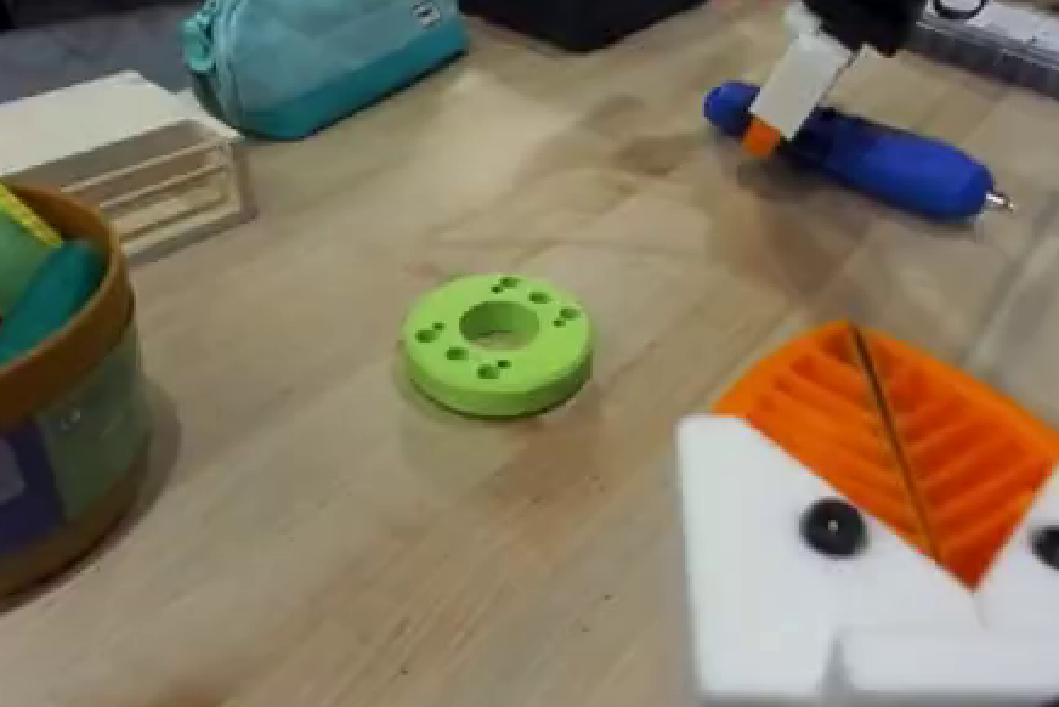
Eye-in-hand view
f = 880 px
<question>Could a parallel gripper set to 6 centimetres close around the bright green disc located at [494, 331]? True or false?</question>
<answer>false</answer>
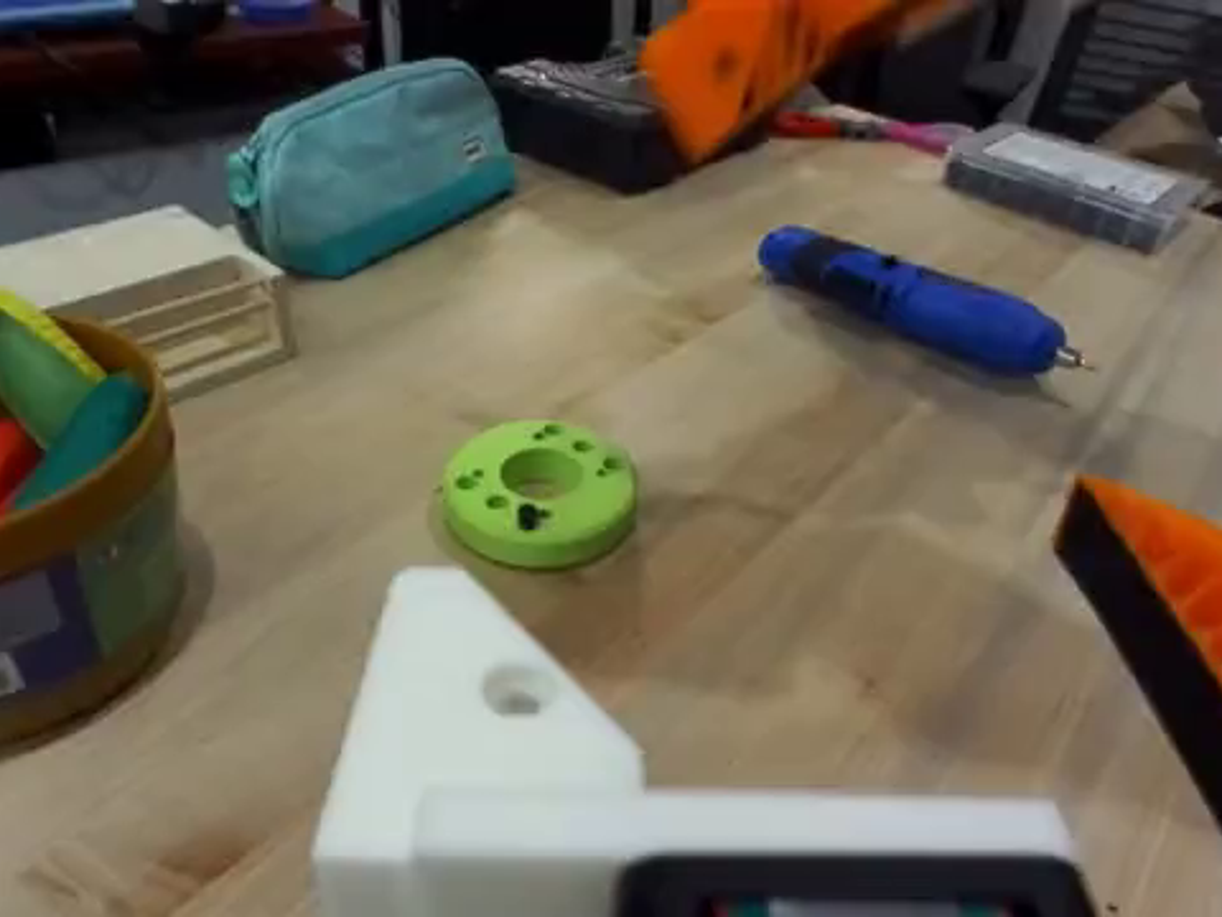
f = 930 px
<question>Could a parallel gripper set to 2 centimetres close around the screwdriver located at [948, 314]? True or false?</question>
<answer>false</answer>
